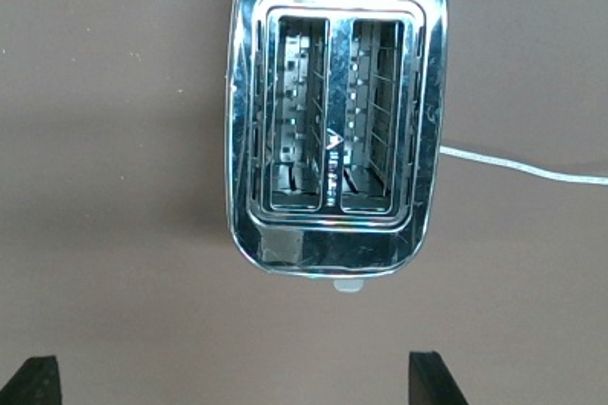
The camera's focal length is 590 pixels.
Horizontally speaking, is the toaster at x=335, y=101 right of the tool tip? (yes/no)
yes

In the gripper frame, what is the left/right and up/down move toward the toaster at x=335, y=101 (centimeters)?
6 cm right; 6 cm up

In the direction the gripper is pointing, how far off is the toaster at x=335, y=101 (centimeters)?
26 cm

